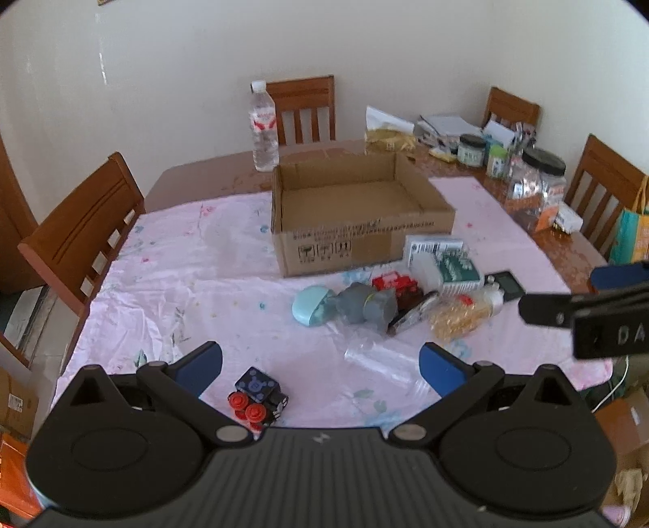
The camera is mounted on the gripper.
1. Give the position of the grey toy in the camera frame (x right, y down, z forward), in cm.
(4.2, 3.3, 32.8)
